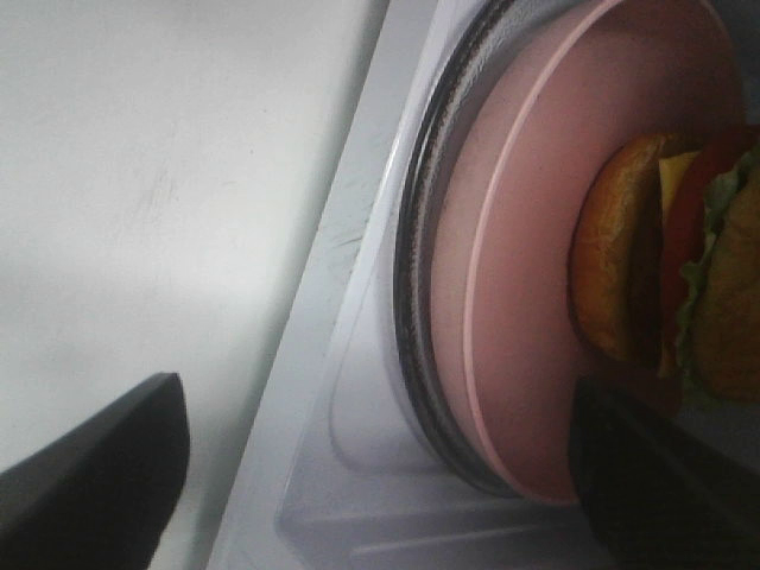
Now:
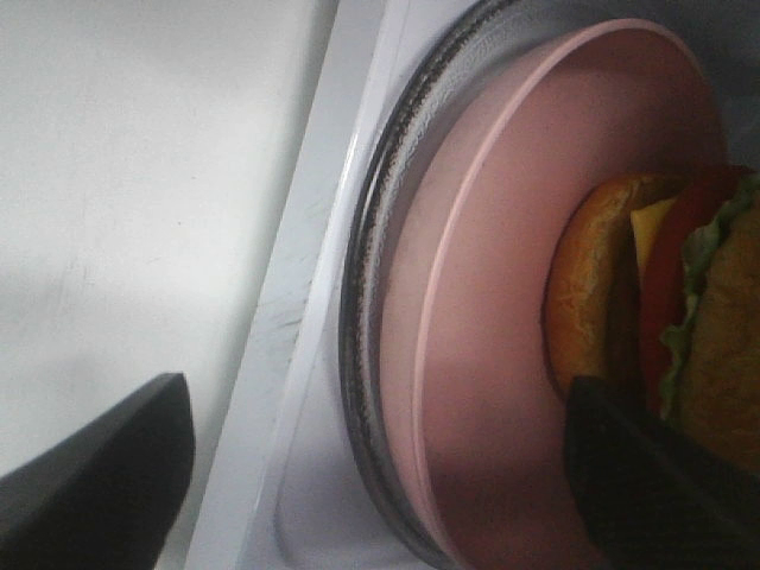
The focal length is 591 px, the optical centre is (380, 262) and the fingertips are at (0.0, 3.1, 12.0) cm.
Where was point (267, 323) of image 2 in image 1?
[328, 243]
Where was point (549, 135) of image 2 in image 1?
[587, 91]
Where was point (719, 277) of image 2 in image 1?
[736, 218]
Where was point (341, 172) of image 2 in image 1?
[404, 106]
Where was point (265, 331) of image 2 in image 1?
[325, 250]
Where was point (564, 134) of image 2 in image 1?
[600, 92]
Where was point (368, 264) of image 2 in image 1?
[424, 191]
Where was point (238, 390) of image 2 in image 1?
[298, 300]
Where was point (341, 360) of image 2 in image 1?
[395, 276]
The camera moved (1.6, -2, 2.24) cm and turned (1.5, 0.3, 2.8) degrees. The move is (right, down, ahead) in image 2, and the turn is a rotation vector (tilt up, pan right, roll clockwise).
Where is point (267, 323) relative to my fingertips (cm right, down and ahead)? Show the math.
Match in image 1: (328, 243)
Lens distortion: small
Corrected for the turn = (328, 243) rotated by (-1.5, -0.3, -2.8) degrees = (324, 261)
Shift in y = 261 - 323 = -62 px
Pixels from centre = 261 - 262 = -1 px
Depth = (focal length × move down - pixels from centre × move ahead) / shift = (591 × (-2) - (-1) × 2.24) / (-62) = (-1182 - (-2.24)) / (-62) = -1179.76 / (-62) = 19.0 cm
Right of the camera = (x - centre x) × depth / focal length = (267 - 380) × 19.0 / 591 = -3.6 cm
Down from the camera = (y - centre y) × depth / focal length = (323 - 262) × 19.0 / 591 = 2.0 cm
From the fingertips = (right, down, depth) - fingertips = (-3.6, 2.0, 19.0) - (0.0, 3.1, 12.0) = (-3.6, -1.1, 7.0) cm
Between the fingers? no
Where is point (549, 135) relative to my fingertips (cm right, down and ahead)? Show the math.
Match in image 1: (587, 91)
Lens distortion: small
Corrected for the turn = (587, 91) rotated by (-1.5, -0.3, -2.8) degrees = (574, 98)
Shift in y = 98 - 135 = -37 px
Pixels from centre = 98 - 262 = -164 px
Depth = (focal length × move down - pixels from centre × move ahead) / shift = (591 × (-2) - (-164) × 2.24) / (-37) = (-1182 - (-367.36)) / (-37) = -814.64 / (-37) = 22.0 cm
Right of the camera = (x - centre x) × depth / focal length = (549 - 380) × 22.0 / 591 = 6.3 cm
Down from the camera = (y - centre y) × depth / focal length = (135 - 262) × 22.0 / 591 = -4.7 cm
From the fingertips = (right, down, depth) - fingertips = (6.3, -4.7, 22.0) - (0.0, 3.1, 12.0) = (6.3, -7.8, 10.0) cm
Between the fingers? no
